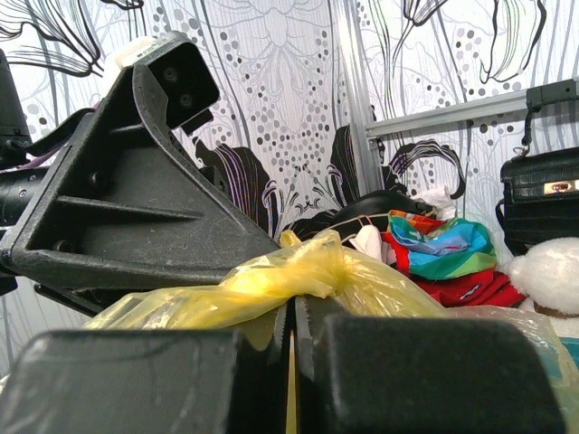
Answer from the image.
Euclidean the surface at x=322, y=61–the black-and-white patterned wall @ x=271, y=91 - 0.159 meters
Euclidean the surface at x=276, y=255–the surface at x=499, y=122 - 0.658 meters
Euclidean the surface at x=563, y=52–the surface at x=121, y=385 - 0.696 meters
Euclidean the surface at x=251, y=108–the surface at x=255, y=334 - 0.696 meters
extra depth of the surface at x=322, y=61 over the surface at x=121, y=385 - 0.769 meters
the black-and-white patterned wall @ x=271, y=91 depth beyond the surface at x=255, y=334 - 0.664 meters
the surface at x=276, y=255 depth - 0.107 meters
